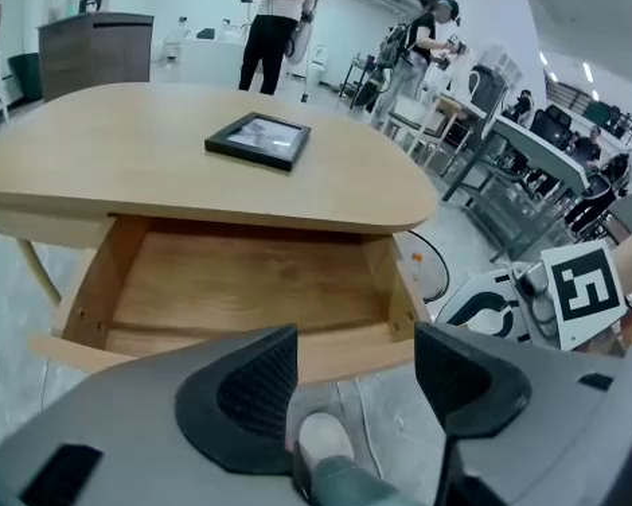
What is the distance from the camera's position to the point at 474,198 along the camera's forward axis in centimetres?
121.0

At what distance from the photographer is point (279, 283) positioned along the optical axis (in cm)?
25.8

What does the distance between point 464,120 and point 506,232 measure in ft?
4.30

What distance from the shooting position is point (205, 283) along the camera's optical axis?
232 mm

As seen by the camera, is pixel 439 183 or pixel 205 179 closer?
pixel 205 179

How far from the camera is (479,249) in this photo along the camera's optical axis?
1.08 meters

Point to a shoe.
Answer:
(322, 436)

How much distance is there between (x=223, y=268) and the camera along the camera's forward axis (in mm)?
250

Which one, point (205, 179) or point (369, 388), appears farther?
point (369, 388)

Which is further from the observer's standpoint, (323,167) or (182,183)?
(323,167)

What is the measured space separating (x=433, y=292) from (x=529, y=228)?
98.3 cm

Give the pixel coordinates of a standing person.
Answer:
(279, 8)

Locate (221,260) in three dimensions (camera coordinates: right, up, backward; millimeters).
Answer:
(-120, -11, -254)

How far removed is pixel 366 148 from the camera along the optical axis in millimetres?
366

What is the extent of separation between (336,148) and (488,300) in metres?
0.32

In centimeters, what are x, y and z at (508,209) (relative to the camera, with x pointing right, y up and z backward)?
(153.4, 31.8, -115.5)

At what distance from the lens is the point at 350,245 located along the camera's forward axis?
0.32 metres

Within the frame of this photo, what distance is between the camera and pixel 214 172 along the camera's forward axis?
0.655ft

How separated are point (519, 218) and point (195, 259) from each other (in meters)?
1.91
